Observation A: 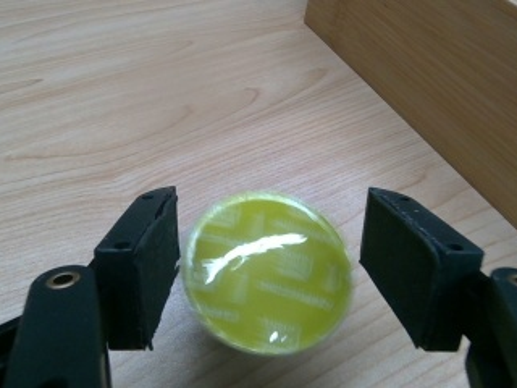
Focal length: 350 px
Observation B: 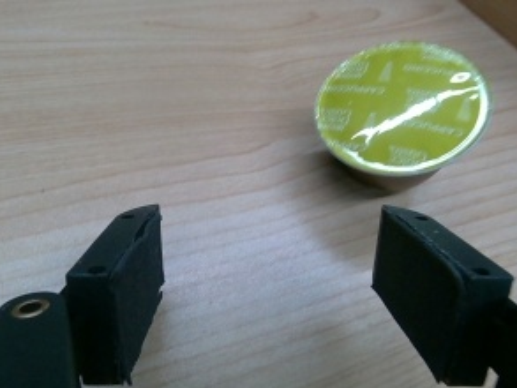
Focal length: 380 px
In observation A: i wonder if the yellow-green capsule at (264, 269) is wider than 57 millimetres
Nope.

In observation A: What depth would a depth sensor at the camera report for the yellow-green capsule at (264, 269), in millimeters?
87

